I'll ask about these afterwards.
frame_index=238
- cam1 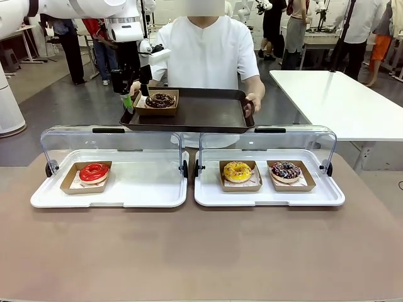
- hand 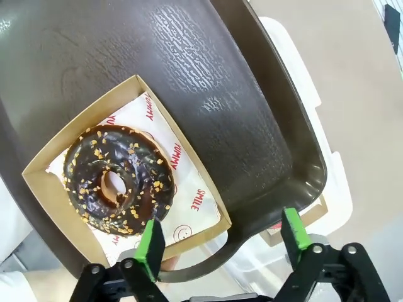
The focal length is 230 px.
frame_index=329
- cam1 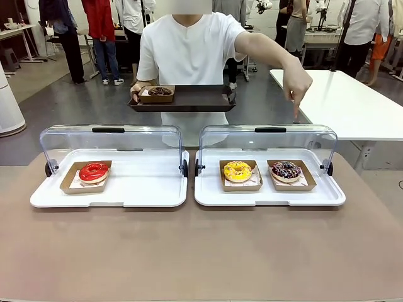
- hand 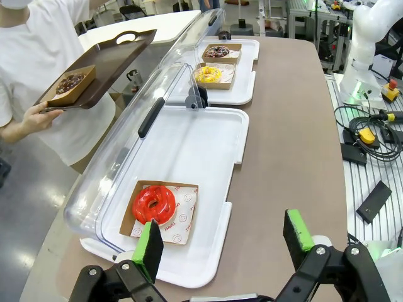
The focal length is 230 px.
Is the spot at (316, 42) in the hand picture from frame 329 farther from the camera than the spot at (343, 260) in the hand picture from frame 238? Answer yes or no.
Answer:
Yes
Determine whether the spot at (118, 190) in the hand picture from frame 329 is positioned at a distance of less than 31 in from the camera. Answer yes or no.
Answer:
Yes
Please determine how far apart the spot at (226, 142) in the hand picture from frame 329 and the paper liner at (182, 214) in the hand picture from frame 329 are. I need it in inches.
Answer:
8.5 in
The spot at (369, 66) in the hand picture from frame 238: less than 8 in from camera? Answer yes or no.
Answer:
No
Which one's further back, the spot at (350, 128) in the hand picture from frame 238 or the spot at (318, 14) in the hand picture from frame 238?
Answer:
The spot at (350, 128) in the hand picture from frame 238
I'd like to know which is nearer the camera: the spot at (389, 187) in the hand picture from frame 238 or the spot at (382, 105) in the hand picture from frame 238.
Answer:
The spot at (382, 105) in the hand picture from frame 238
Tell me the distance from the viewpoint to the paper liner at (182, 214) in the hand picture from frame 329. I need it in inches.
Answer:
18.0 in
